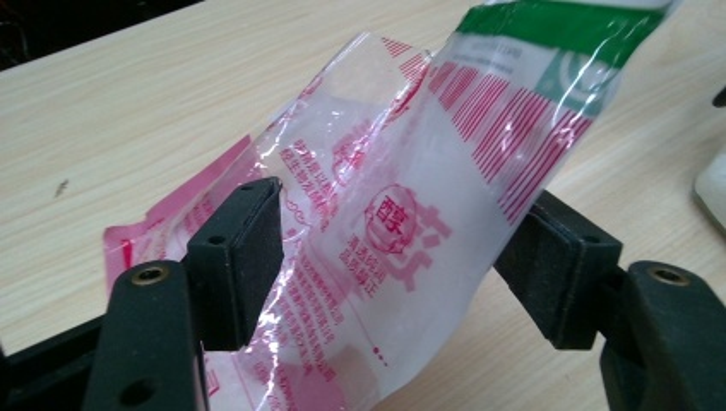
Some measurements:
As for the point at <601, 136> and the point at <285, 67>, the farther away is the point at <285, 67>.
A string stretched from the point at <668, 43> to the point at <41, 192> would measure 44.8 cm.
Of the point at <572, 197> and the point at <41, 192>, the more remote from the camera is the point at <41, 192>.
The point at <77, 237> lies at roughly 22.1 cm from the camera.
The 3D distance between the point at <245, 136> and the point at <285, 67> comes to 8.3 cm.
